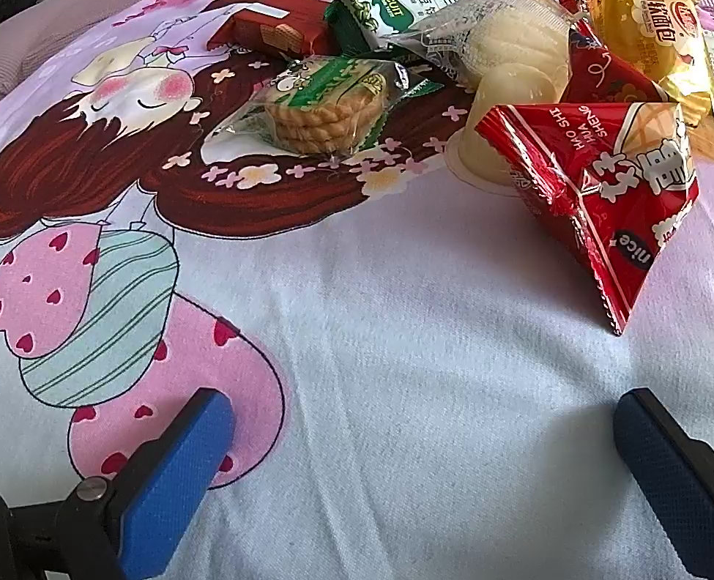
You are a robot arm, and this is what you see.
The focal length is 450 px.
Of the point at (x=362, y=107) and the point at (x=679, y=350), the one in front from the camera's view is the point at (x=679, y=350).
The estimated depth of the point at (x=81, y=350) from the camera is 124mm.
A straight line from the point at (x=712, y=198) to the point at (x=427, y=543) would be 157mm long.
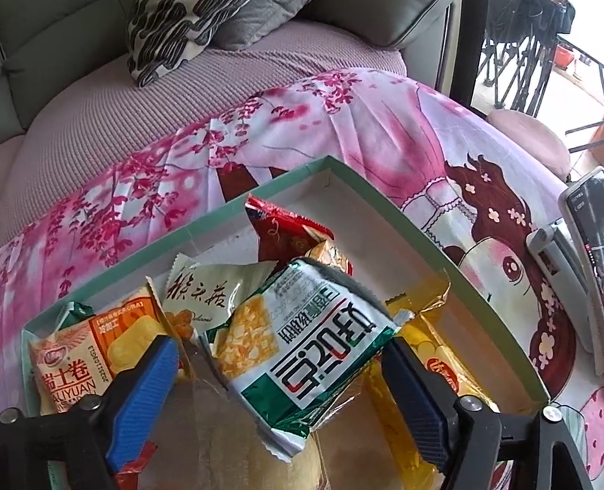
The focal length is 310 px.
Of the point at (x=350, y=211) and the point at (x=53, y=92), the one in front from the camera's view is the point at (x=350, y=211).
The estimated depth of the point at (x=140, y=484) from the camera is 127mm.
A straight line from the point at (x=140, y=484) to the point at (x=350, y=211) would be 235mm long.
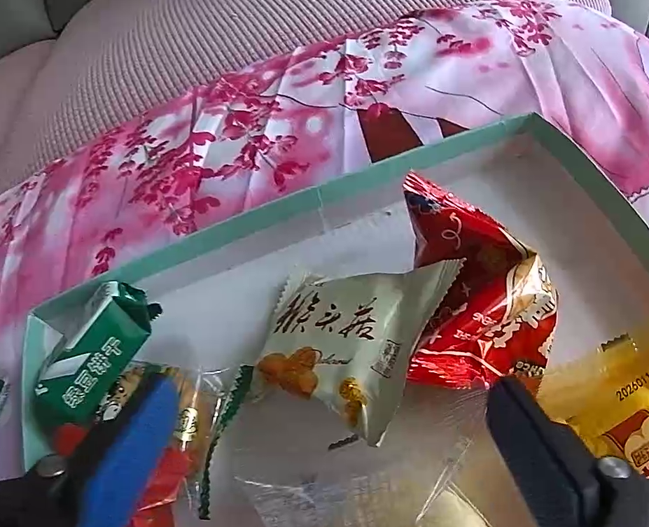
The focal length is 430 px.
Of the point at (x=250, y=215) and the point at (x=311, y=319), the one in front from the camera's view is the point at (x=311, y=319).
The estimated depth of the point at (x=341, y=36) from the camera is 321mm.
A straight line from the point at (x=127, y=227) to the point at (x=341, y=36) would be 227mm long.
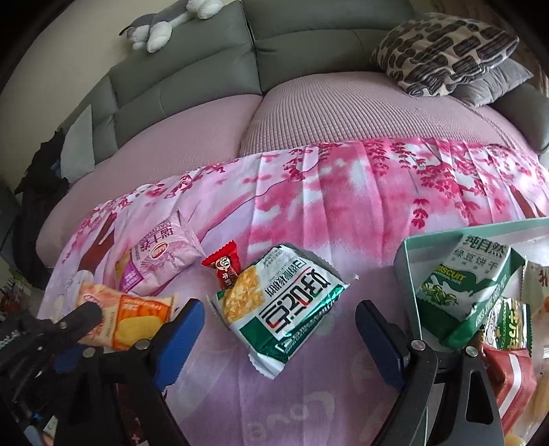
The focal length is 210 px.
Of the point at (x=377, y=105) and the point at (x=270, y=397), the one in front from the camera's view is the point at (x=270, y=397).
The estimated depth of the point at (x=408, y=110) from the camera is 255mm.
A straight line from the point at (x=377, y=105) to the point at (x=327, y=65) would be 464mm long.
